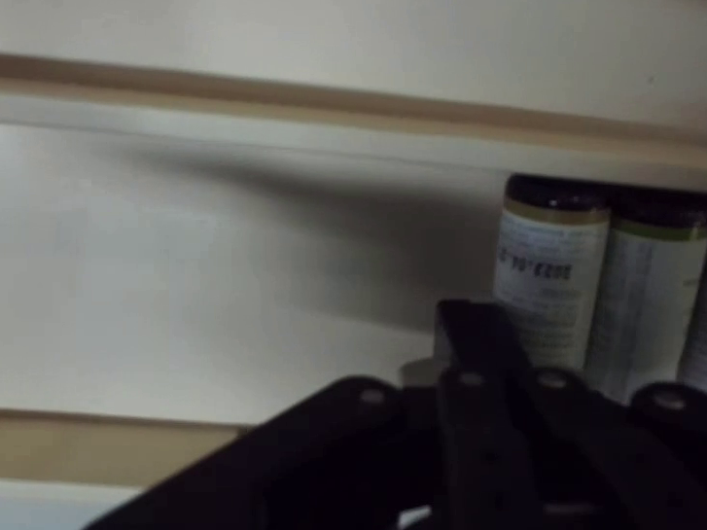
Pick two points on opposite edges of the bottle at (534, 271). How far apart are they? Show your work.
Physical span ≈ 2.3 cm
Endpoints: (494, 265), (598, 281)
Apparent span = √((598 - 494)² + (281 - 265)²) = 105 px
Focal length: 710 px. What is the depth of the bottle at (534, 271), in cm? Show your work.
Distance = focal length × physical span / apparent span = 710 × 2.3 / 105 = 15.6 cm
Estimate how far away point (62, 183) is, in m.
0.166
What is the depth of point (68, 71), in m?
0.157
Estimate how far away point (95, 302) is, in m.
0.178
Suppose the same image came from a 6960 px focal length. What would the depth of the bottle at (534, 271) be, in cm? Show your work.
Distance = focal length × physical span / apparent span = 6960 × 2.3 / 105 = 152.5 cm
